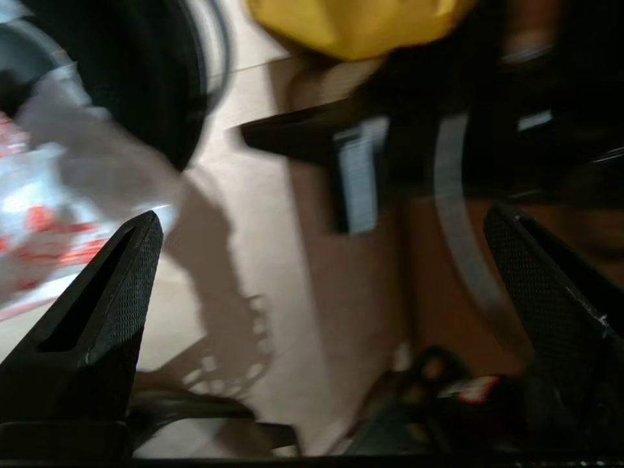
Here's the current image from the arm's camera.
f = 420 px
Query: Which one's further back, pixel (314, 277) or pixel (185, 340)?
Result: pixel (314, 277)
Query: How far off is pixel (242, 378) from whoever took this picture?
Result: 880 mm
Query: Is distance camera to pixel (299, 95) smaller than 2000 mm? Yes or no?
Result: yes
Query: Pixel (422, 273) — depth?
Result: 1301 mm
